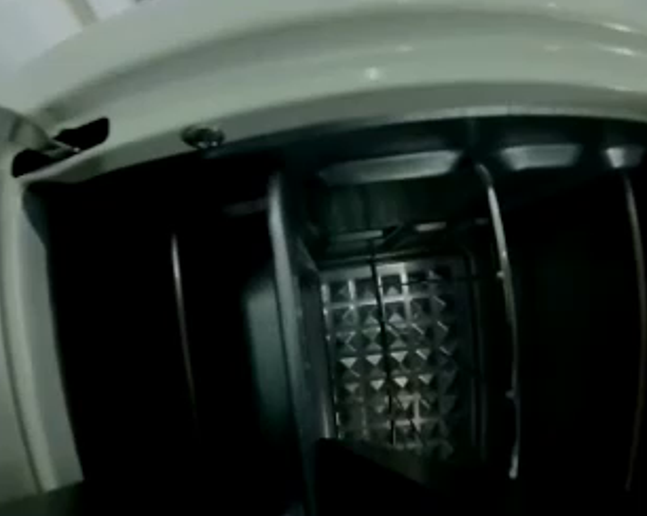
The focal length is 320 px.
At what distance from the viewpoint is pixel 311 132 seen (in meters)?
0.079

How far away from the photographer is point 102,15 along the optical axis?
127 mm

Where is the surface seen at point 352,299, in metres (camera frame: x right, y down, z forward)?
(0.024, 0.035, 0.269)

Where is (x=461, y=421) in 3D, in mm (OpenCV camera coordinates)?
(133, 150, 270)

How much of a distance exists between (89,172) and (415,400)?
277mm

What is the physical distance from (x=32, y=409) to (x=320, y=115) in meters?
0.105

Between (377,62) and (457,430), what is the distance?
310 millimetres

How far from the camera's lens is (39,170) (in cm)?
6.5

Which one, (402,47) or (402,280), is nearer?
(402,47)

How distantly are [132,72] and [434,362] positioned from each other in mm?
271

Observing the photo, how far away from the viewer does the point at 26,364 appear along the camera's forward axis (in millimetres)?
59

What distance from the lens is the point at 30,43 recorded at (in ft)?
0.276

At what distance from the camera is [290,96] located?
0.068 meters

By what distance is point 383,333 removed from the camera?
0.852 feet

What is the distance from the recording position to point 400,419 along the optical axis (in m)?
0.260

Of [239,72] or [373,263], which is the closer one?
[239,72]

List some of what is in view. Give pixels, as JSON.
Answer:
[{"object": "baking tray", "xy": [297, 369]}]

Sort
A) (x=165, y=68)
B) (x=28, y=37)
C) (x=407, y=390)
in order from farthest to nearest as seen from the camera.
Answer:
(x=407, y=390) → (x=28, y=37) → (x=165, y=68)
